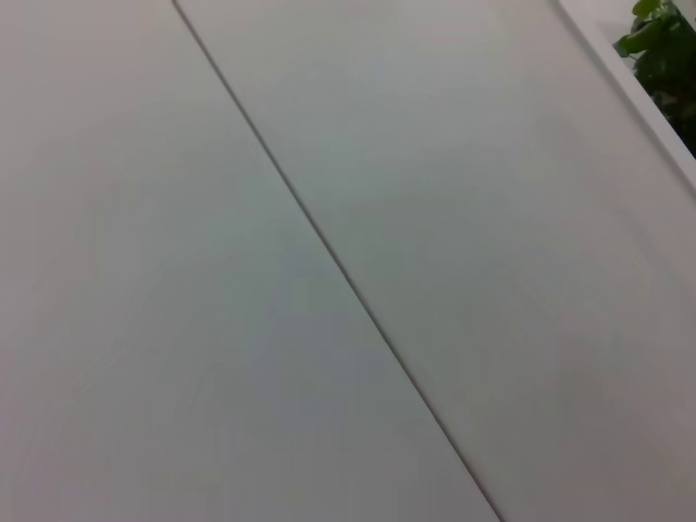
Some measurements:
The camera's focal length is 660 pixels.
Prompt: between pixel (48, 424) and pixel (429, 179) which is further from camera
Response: pixel (429, 179)

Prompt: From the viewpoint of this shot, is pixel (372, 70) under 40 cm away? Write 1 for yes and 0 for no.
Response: 0

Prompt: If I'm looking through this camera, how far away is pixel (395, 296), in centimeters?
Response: 54.9

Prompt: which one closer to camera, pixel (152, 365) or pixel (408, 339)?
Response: pixel (152, 365)

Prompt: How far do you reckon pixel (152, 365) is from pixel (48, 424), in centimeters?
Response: 7.1

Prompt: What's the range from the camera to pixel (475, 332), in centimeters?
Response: 56.9

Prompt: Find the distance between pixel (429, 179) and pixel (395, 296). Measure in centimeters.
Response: 13.0

